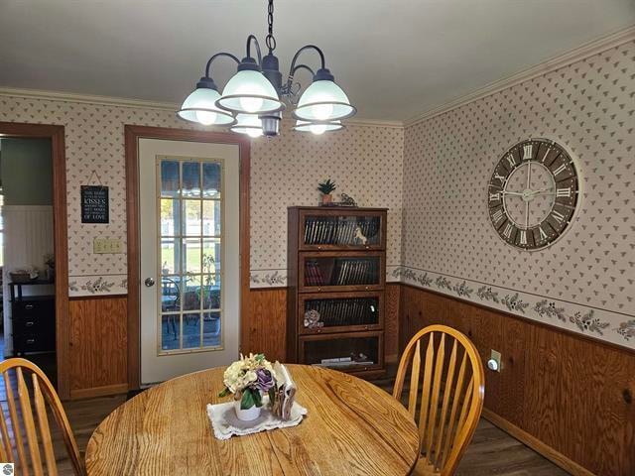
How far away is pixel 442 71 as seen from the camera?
262 cm

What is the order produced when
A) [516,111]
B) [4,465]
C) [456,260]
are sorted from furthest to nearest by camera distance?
[456,260], [516,111], [4,465]

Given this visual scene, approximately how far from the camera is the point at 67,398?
3.17m

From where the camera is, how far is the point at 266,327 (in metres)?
3.64

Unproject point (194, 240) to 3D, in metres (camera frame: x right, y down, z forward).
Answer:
(-1.03, 0.02, 3.43)

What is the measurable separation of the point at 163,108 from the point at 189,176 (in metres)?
0.57

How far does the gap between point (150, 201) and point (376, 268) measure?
6.47 ft

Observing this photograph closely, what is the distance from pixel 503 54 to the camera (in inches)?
91.4

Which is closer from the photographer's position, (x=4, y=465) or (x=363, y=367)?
(x=4, y=465)

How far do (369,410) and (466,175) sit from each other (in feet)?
6.99

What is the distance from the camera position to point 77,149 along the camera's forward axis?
3.13 m

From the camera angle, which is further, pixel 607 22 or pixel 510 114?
pixel 510 114

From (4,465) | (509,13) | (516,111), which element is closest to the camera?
(4,465)

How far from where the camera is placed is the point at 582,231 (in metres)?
2.23

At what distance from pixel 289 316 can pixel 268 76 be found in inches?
100

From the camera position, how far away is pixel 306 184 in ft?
12.2

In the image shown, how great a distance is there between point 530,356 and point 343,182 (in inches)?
82.8

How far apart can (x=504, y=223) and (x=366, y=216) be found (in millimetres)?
1175

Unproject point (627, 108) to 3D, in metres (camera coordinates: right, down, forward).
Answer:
(1.53, -0.64, 2.02)

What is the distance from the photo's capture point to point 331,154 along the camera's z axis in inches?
149

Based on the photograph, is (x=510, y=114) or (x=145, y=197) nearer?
(x=510, y=114)

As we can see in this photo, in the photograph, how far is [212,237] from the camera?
3.48 m

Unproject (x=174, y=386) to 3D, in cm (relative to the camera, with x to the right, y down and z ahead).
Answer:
(-60, 62, 172)
